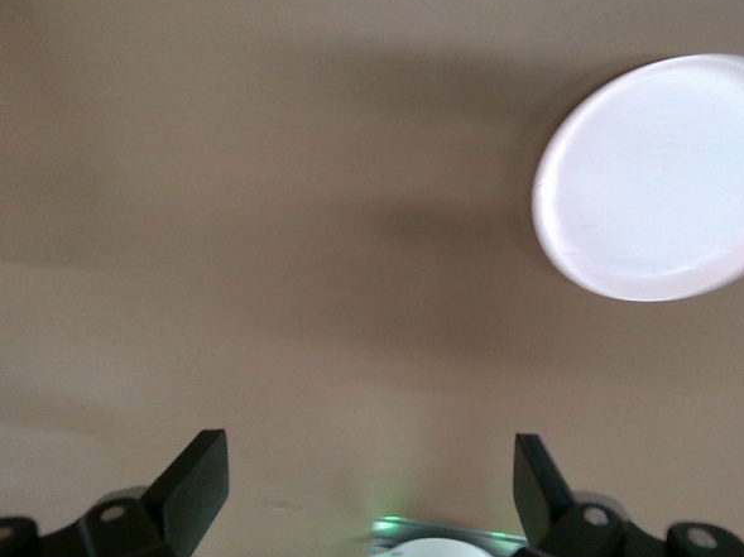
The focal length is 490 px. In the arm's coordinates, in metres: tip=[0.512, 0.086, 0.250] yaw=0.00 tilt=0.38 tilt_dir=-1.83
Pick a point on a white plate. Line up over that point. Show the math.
White plate: pixel (672, 182)
Spot straight below the gripper: (422, 192)
Offset right in the image ≈ 0.187 m
Offset up in the image ≈ 0.015 m
Image right, in the arm's axes = (cos(yaw), sin(yaw)) = (cos(0.00), sin(0.00)) = (1.000, 0.000)
Image up, in the arm's axes = (-sin(yaw), cos(yaw)) = (0.000, 1.000)
Move = offset right · image right + offset up · image up = 0.187 · (1.000, 0.000) + 0.015 · (0.000, 1.000) = (0.187, 0.015) m
Goal = tip + move = (0.512, 0.086) + (0.187, 0.015) = (0.699, 0.101) m
Distance to move = √(0.187² + 0.015²) = 0.188 m
Already lined up (within 0.02 m)? 0.188 ≥ 0.02, so no
